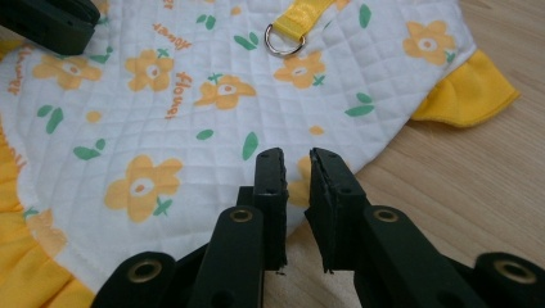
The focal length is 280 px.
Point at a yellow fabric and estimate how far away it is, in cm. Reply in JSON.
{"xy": [468, 98], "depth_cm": 14.3}
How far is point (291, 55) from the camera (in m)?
0.161
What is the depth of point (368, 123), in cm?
13.3
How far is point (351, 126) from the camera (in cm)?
13.4
